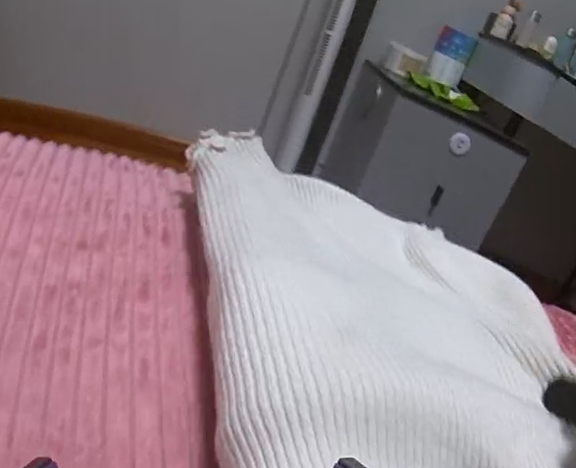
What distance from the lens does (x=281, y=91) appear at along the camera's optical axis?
172.1 centimetres

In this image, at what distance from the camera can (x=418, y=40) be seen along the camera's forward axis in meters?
1.596

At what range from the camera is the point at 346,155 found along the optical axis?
5.084 ft

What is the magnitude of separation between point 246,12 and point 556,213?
126.5cm

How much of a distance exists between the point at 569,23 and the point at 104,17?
1.489m

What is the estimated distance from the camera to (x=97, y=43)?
64.16 inches

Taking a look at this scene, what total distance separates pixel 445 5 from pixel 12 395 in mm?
1678

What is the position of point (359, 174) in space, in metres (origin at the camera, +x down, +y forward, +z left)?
(-0.158, 1.434, -0.189)

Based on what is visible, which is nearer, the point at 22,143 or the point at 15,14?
the point at 22,143

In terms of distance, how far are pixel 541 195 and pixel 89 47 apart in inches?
62.79

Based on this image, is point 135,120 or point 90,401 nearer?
point 90,401

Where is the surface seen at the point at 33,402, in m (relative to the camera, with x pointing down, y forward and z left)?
(0.068, 0.201, 0.105)

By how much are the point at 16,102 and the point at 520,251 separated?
185.0 cm

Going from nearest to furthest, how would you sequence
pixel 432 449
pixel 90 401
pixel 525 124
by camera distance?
pixel 432 449 → pixel 90 401 → pixel 525 124

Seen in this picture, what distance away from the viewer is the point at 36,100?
1.682 m

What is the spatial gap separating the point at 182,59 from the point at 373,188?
29.67 inches

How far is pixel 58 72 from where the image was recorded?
165.0 centimetres

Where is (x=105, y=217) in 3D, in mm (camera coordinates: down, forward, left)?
(-12, 340, 116)

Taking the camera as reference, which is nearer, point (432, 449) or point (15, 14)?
point (432, 449)

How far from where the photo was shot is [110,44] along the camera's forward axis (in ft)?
5.373

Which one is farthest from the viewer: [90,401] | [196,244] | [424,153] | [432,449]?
[424,153]

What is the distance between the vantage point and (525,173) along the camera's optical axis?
1783 millimetres

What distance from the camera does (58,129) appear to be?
1.695 metres
